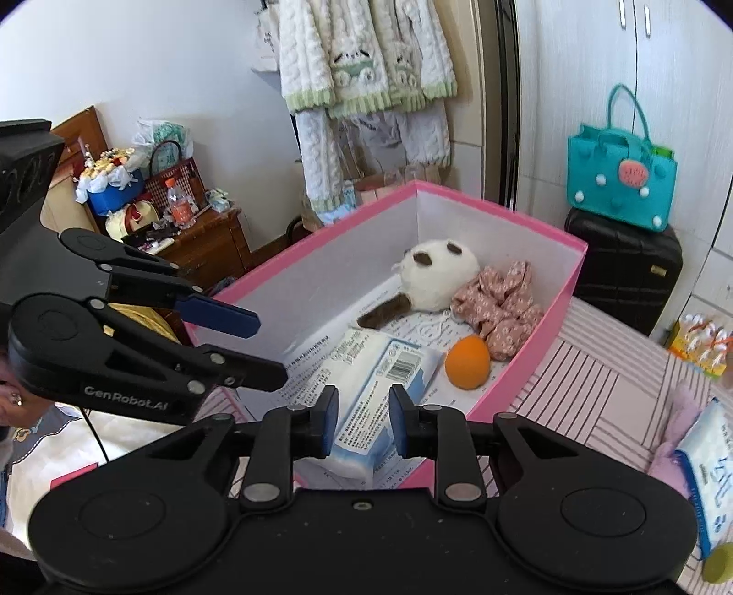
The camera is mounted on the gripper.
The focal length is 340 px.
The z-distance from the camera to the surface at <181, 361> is 13 centimetres.
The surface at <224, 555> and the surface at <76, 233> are 20 centimetres apart.
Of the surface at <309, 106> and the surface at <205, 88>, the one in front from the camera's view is the surface at <309, 106>.
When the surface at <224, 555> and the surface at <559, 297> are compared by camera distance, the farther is the surface at <559, 297>.
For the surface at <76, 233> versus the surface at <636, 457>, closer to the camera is the surface at <76, 233>.
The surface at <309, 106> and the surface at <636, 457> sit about 94 centimetres from each other.
